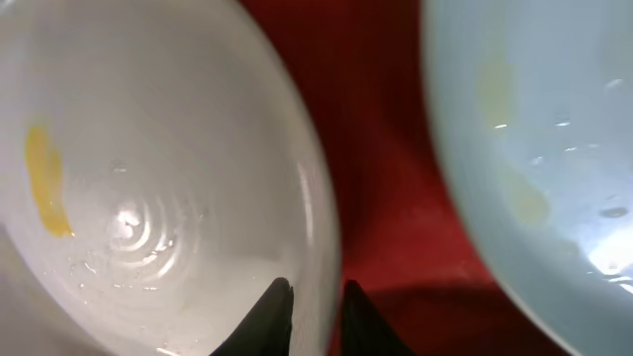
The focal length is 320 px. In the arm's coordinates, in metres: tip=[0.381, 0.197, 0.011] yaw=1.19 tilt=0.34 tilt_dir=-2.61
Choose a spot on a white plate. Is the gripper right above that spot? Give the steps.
White plate: pixel (148, 79)
Going straight down, the gripper lands at: (324, 271)
Offset right in the image ≈ -0.061 m
Offset up in the image ≈ 0.063 m
Image right, in the arm's axes = (cos(yaw), sin(yaw)) = (cos(1.19), sin(1.19)) = (0.372, 0.928)
Image up, in the arm's axes = (-sin(yaw), cos(yaw)) = (-0.928, 0.372)
Move = offset right × image right + offset up × image up = -0.061 × (0.372, 0.928) + 0.063 × (-0.928, 0.372) = (-0.081, -0.033) m
Goal = tip + move = (0.381, 0.197) + (-0.081, -0.033) = (0.300, 0.164) m
Distance to move = √((-0.081)² + (-0.033)²) = 0.087 m
Lined up (within 0.02 m)? 0.087 ≥ 0.02, so no
